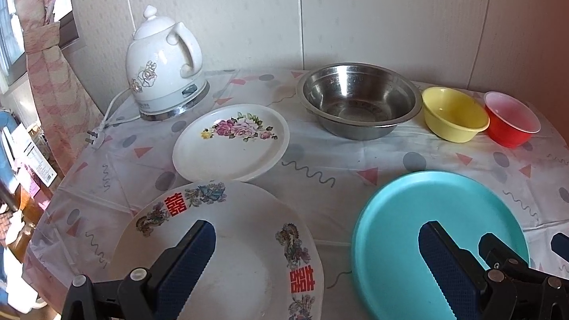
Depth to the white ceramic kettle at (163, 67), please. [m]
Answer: Around 0.32 metres
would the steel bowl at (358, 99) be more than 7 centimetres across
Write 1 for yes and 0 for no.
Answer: 1
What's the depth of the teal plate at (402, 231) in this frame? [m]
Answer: Around 0.23 metres
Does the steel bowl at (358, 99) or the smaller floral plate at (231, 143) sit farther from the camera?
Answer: The steel bowl
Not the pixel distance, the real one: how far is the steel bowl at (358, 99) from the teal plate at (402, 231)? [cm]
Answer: Around 24 centimetres
